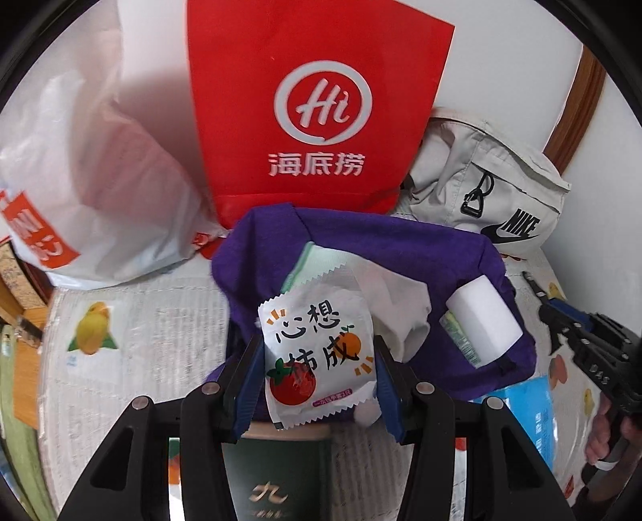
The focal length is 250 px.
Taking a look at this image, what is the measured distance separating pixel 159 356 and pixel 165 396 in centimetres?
4.1

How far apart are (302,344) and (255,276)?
0.477 ft

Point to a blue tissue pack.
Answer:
[529, 412]

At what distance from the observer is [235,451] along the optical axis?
116 millimetres

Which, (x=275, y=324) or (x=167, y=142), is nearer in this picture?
(x=275, y=324)

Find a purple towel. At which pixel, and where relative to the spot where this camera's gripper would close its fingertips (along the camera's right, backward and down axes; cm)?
(393,249), offset (9.5, -16.2, -7.1)

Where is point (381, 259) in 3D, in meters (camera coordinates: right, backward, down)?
(0.076, -0.284, -0.022)

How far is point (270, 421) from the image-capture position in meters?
0.132

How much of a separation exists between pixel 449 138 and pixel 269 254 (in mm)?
254

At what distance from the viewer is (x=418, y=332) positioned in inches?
7.86

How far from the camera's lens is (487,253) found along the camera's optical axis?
288 millimetres

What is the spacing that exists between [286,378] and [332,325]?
32mm

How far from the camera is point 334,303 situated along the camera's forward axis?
0.111m

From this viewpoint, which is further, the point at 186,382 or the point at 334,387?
the point at 186,382

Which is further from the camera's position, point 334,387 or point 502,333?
point 502,333

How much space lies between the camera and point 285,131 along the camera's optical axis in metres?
0.193

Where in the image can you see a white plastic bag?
[100, 172]

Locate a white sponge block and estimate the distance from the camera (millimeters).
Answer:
(484,325), 189 millimeters

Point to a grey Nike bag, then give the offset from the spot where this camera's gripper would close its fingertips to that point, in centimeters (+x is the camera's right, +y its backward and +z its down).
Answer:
(489,188), offset (22.2, -11.4, -15.1)

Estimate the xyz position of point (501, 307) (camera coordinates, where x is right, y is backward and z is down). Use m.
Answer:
(0.188, -0.199, 0.029)

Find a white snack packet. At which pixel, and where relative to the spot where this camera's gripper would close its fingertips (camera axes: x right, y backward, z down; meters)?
[316,360], offset (0.000, 0.026, 0.002)

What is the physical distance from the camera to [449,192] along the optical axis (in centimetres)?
27.2

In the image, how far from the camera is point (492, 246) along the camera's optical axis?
289 millimetres
